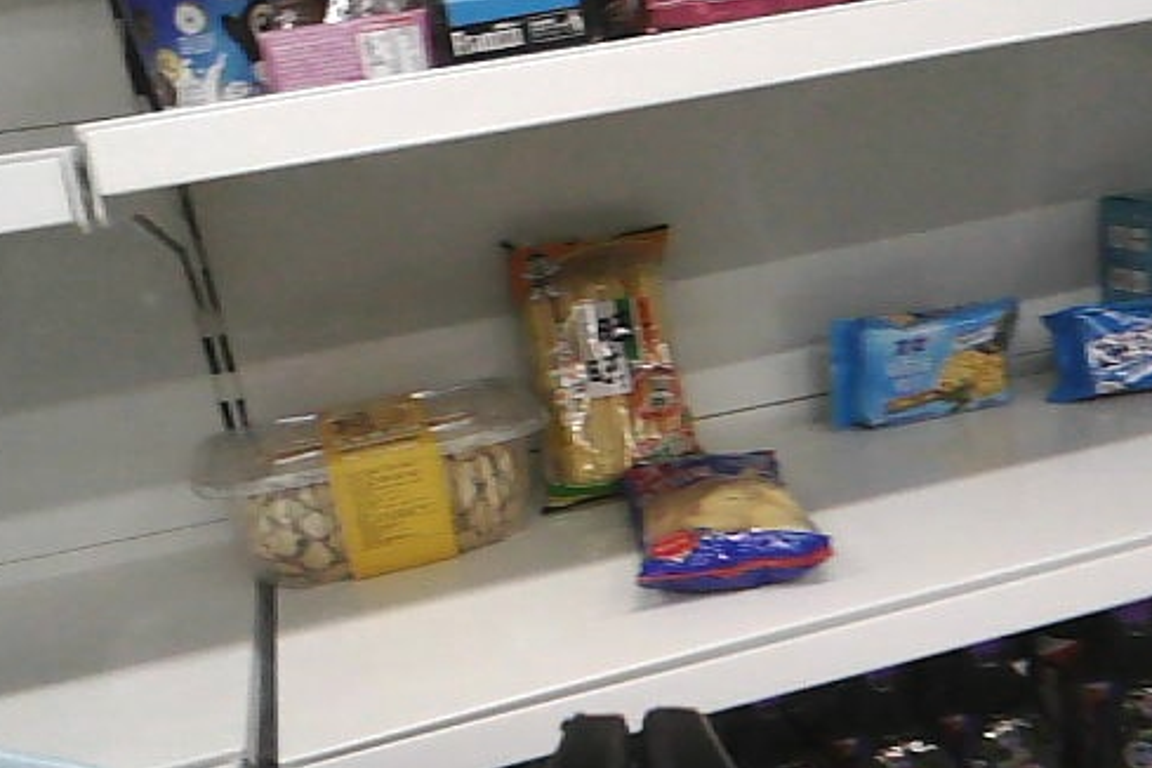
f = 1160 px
<question>Check whether the yellow label measures more than 20 cm from side to side.
[A] Yes
[B] No</question>
<answer>[B] No</answer>
<question>What's the depth of the yellow label in this frame?
[A] 28.9 cm
[B] 74.6 cm
[C] 119.9 cm
[D] 46.4 cm</question>
<answer>[B] 74.6 cm</answer>
